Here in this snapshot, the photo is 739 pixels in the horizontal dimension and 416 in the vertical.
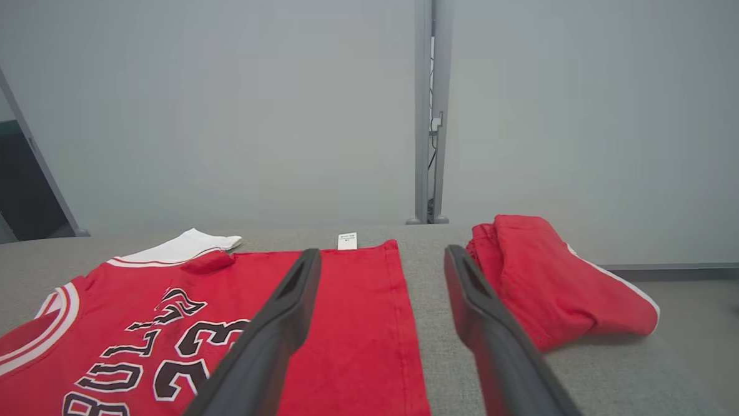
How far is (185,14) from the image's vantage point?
0.643 metres

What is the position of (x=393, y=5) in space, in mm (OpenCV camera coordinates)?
(48, -396, 625)

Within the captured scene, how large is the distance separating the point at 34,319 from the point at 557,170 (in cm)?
91.5

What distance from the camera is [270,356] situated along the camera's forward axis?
66mm

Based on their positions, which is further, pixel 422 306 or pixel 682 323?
pixel 682 323

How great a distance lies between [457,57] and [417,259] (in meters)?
0.479

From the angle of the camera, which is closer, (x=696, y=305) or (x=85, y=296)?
(x=85, y=296)

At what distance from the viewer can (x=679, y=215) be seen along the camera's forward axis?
0.737 m

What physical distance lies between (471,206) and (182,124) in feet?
2.366

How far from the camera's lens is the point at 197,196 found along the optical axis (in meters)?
0.805

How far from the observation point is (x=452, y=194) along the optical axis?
2.550 feet

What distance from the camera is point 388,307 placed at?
301 mm

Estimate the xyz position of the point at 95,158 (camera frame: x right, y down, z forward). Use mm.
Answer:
(-679, -122, 776)

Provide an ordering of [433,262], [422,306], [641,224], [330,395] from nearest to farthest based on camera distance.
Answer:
[330,395] < [422,306] < [433,262] < [641,224]

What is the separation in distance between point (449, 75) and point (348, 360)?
615mm

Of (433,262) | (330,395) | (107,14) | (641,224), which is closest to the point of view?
(330,395)

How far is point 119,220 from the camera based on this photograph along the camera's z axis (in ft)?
2.786

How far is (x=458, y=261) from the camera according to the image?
0.097 metres

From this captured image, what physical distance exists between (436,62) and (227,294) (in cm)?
59.5

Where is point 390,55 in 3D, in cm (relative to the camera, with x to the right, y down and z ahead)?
(4.4, -31.5, 66.0)

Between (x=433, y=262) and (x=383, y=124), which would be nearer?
(x=433, y=262)

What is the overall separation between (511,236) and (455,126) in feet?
1.509

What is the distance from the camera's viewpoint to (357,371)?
9.34 inches
